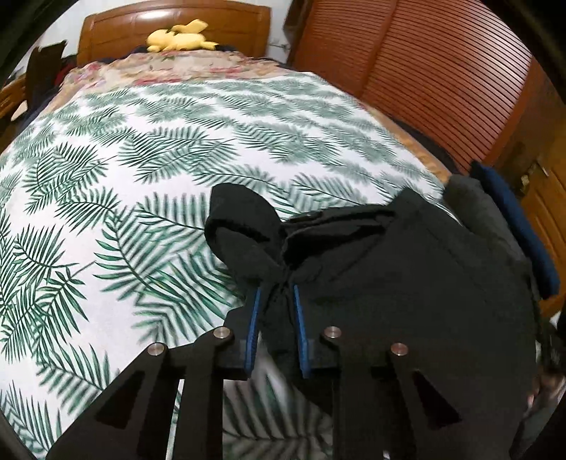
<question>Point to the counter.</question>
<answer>can't see any counter</answer>
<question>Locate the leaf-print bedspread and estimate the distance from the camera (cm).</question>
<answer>column 124, row 198, 20 centimetres</answer>
